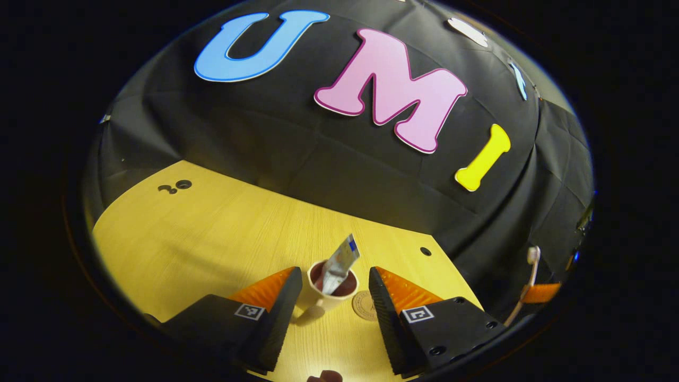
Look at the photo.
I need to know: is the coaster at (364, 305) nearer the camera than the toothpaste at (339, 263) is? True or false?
False

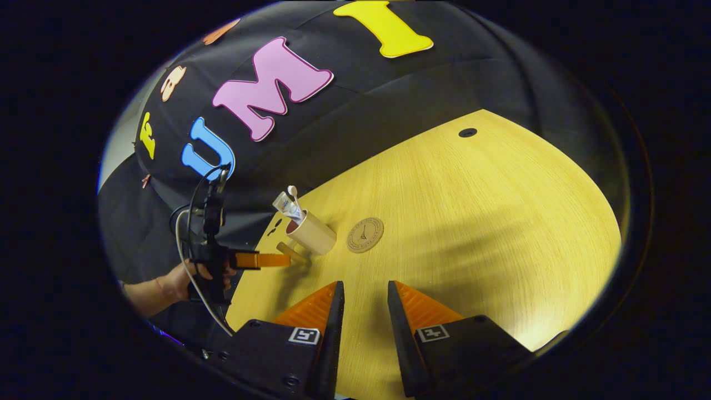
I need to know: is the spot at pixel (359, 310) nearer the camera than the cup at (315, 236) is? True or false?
True

